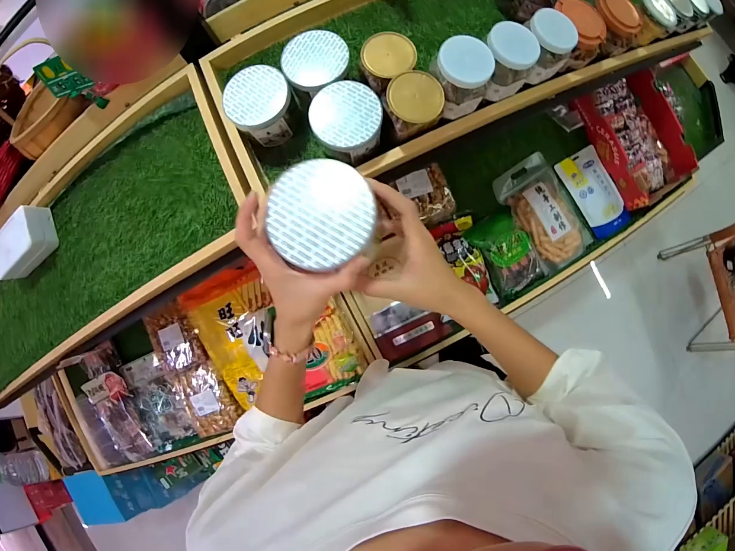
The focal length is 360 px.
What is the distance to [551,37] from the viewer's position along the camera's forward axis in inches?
14.40

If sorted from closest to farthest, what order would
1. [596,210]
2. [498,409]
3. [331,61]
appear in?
[498,409]
[331,61]
[596,210]

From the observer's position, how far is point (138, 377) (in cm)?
93.9

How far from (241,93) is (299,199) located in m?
0.26

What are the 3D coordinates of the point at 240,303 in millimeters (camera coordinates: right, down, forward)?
(-299, 68, 818)

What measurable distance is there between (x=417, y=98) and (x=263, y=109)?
8.26 inches

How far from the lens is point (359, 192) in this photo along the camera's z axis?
303 mm

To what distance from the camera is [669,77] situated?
0.85 m

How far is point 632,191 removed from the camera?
0.79 meters

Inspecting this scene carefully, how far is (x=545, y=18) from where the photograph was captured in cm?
36.5

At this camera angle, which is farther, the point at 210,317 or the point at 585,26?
the point at 210,317

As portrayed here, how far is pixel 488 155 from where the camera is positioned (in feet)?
2.98

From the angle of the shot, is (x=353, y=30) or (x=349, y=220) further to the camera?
(x=353, y=30)

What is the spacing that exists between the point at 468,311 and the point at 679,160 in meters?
1.05

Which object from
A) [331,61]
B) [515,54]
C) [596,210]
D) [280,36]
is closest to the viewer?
[515,54]

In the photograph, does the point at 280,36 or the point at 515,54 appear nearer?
the point at 515,54

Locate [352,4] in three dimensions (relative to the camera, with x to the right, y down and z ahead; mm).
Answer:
(-28, -479, 514)

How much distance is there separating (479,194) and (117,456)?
145.6cm

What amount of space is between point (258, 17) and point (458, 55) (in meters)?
0.43

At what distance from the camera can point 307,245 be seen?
305 millimetres

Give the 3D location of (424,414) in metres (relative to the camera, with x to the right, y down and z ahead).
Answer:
(0.054, 0.133, 0.327)

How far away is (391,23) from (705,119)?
138.4cm

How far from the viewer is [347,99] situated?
1.442 feet
